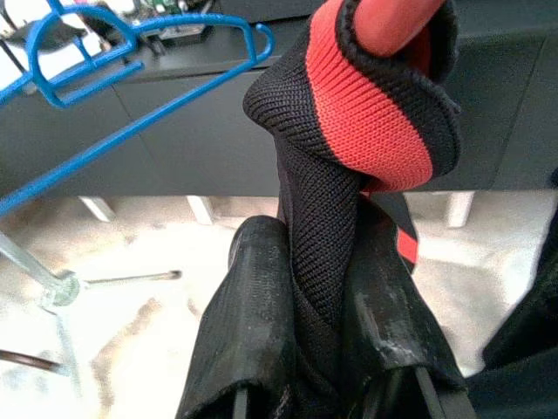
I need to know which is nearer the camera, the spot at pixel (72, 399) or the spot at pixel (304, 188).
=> The spot at pixel (304, 188) is nearer.
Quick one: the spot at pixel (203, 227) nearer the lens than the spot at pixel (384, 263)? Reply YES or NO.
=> NO
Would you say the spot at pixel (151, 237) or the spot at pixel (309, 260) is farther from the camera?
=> That's the spot at pixel (151, 237).
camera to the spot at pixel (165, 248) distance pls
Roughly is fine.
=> Estimated at 106 cm.
